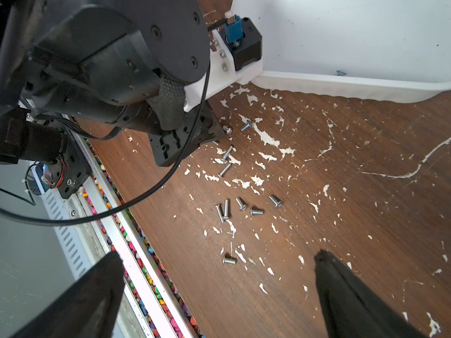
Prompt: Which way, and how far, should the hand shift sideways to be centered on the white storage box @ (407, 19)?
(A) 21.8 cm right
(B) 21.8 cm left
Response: (A)

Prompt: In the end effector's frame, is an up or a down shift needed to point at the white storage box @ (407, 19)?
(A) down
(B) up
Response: (B)

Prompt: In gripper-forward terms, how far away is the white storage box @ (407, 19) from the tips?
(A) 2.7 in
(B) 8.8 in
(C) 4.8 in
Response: (B)

